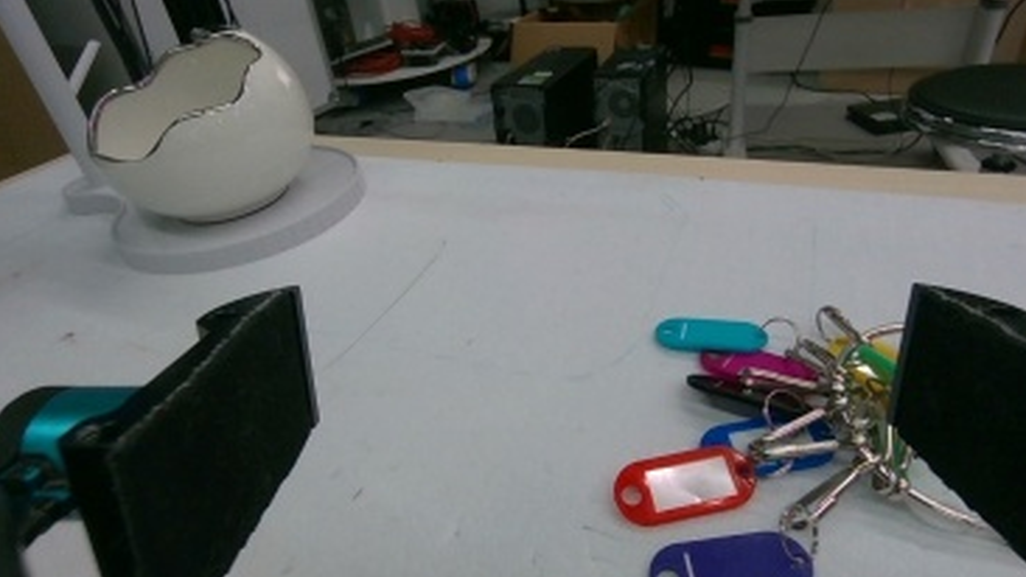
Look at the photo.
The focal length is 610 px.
Measure the width of the white bowl from the image. (Unit: mm) -> It measures about 124 millimeters.
Work out how far the white bowl is from the camera's viewpoint. (Unit: mm) -> It's about 337 millimeters away.
